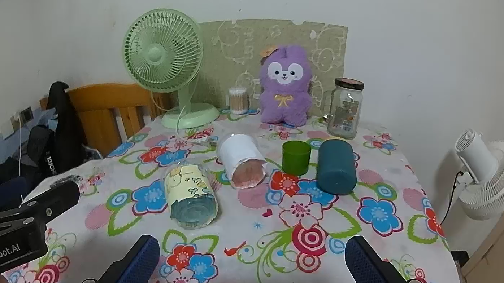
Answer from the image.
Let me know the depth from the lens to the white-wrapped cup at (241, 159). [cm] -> Its depth is about 32.8 centimetres.
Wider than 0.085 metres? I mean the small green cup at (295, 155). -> no
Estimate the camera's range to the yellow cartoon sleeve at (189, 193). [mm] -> Approximately 258 millimetres.
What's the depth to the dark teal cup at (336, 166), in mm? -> That's 324 millimetres.
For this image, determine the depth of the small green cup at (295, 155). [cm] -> That's 36.6 centimetres.
